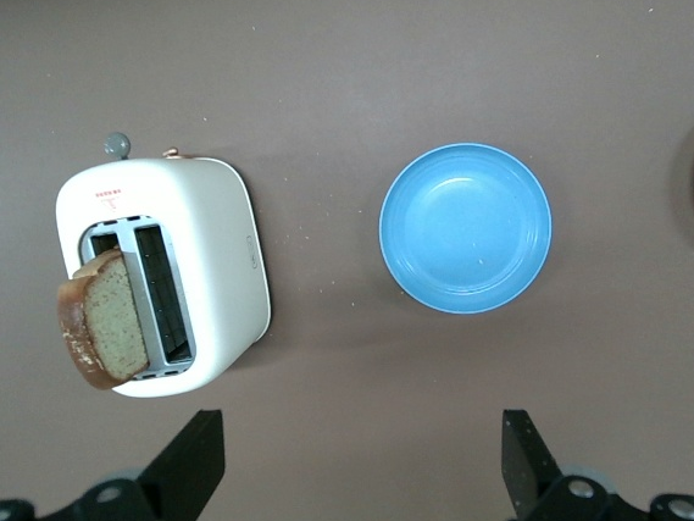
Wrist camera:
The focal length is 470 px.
To reach the toaster, which way would the blue plate near (465, 217) need to slide across the image, right or left? Return JSON. Answer: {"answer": "left"}
The blue plate near (465, 217) stays where it is. Does the slice need to be moved left or right to reach it? Return JSON. Answer: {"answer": "right"}
The slice is fixed. To meet it, should the blue plate near (465, 217) go farther from the camera or closer to the camera? Reply with one of those two words. Return JSON. Answer: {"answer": "closer"}
